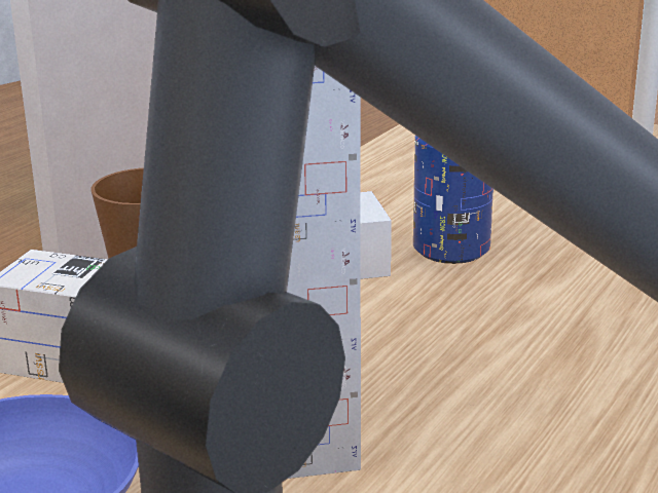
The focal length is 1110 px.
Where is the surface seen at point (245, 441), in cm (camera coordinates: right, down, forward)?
(-3.3, 7.7, 43.9)

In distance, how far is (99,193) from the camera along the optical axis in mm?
952

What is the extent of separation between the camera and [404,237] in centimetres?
108.7

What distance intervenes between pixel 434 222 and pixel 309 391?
1.855ft

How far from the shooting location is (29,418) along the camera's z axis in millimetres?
752

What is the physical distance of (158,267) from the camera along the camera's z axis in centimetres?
44.0

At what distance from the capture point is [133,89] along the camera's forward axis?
247.0 centimetres

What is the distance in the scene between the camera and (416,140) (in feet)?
3.30

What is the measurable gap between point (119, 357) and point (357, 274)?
25.2 cm

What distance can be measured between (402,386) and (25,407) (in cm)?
27.2

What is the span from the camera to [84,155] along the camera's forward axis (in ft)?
7.81

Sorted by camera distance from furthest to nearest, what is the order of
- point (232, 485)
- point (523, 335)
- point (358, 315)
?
point (523, 335)
point (358, 315)
point (232, 485)

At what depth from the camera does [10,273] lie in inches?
33.23

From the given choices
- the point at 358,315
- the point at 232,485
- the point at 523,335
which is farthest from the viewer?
the point at 523,335

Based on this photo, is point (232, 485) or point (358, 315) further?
point (358, 315)

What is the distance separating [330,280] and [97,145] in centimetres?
181.9

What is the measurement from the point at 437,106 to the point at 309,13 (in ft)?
0.25

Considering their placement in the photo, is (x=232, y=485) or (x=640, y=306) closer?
(x=232, y=485)

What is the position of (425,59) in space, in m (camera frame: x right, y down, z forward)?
(0.038, -0.074, 0.438)

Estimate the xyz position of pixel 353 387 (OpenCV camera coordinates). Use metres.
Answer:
(0.015, 0.091, 0.709)

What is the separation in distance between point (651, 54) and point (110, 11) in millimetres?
1471

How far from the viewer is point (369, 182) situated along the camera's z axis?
4.031ft
